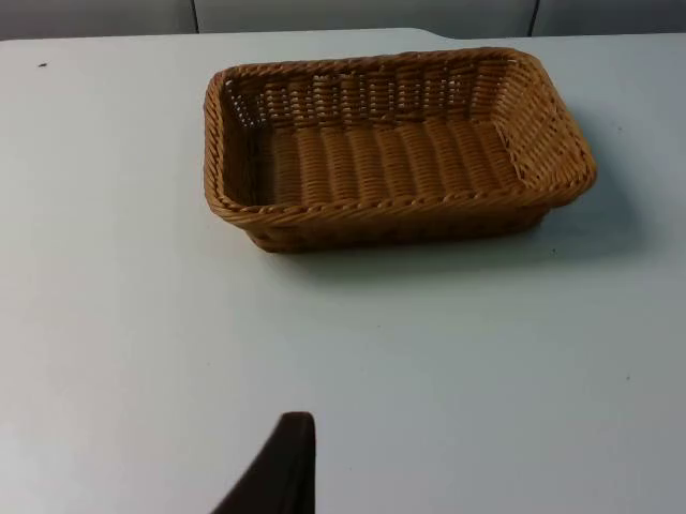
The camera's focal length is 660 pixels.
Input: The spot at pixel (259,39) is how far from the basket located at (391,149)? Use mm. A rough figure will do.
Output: 245 millimeters.
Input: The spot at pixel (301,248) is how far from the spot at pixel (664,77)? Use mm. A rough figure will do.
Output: 454 millimeters.
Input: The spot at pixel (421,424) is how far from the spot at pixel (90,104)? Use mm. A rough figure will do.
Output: 460 millimeters.
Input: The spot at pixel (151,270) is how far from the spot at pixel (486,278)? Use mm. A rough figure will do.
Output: 262 millimeters.
